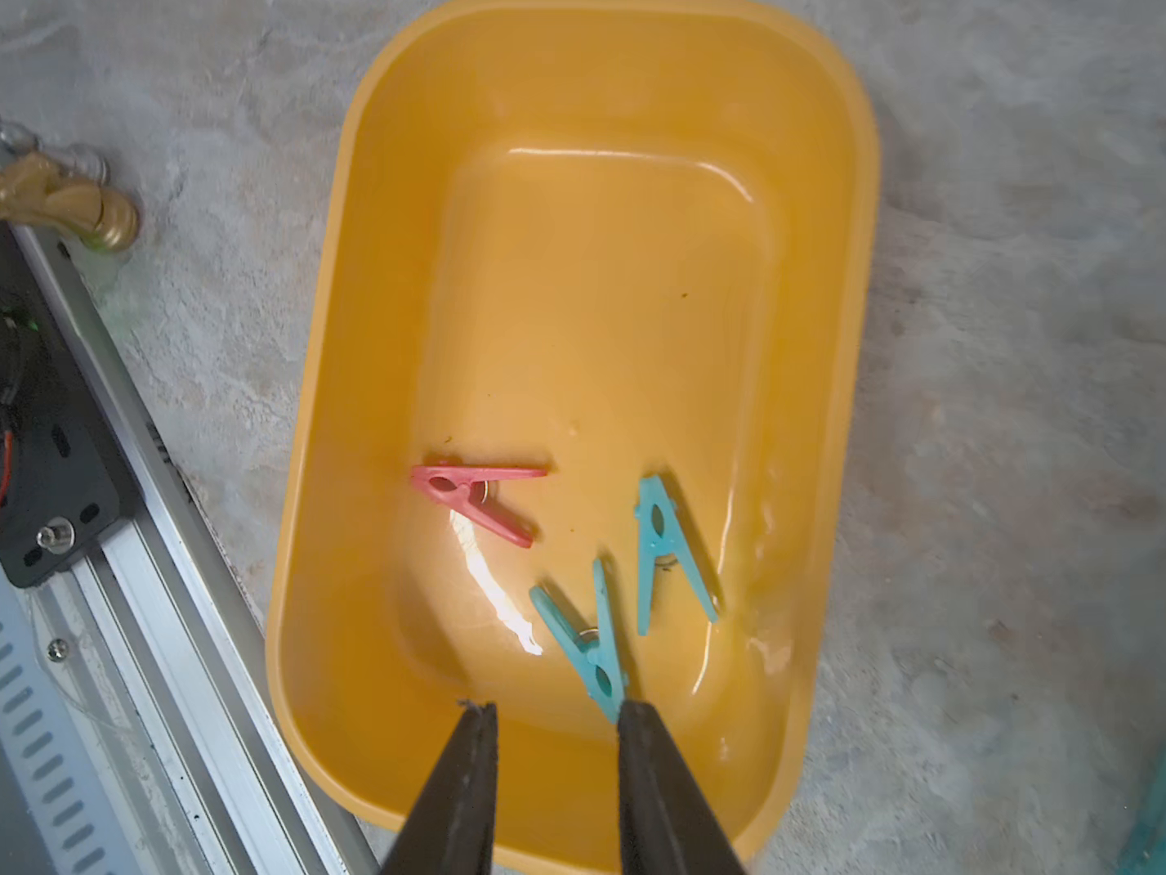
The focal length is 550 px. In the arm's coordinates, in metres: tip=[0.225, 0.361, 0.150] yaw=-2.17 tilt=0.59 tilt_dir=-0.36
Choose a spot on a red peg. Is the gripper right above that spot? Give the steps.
Red peg: pixel (476, 503)
Where the gripper would land: (608, 588)
Error right in the picture ≈ -0.055 m
Error up in the picture ≈ 0.030 m
Picture right, in the arm's axes = (cos(yaw), sin(yaw)) = (cos(-2.17), sin(-2.17)) = (-0.564, -0.826)
Picture up, in the arm's axes = (-sin(yaw), cos(yaw)) = (0.826, -0.564)
Move = error right × picture right + error up × picture up = -0.055 × (-0.564, -0.826) + 0.030 × (0.826, -0.564) = (0.056, 0.029) m
Target = tip + move = (0.225, 0.361) + (0.056, 0.029) = (0.281, 0.390) m
Length of the move = √(0.056² + 0.029²) = 0.063 m
Lined up (within 0.02 m)? 0.063 ≥ 0.02, so no
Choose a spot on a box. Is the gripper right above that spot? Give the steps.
Box: pixel (390, 232)
Where the gripper would land: (608, 588)
Error right in the picture ≈ -0.086 m
Error up in the picture ≈ 0.131 m
Picture right, in the arm's axes = (cos(yaw), sin(yaw)) = (cos(-2.17), sin(-2.17)) = (-0.564, -0.826)
Picture up, in the arm's axes = (-sin(yaw), cos(yaw)) = (0.826, -0.564)
Move = error right × picture right + error up × picture up = -0.086 × (-0.564, -0.826) + 0.131 × (0.826, -0.564) = (0.157, -0.003) m
Target = tip + move = (0.225, 0.361) + (0.157, -0.003) = (0.382, 0.358) m
Length of the move = √(0.157² + (-0.003)²) = 0.157 m
Lined up (within 0.02 m)? 0.157 ≥ 0.02, so no
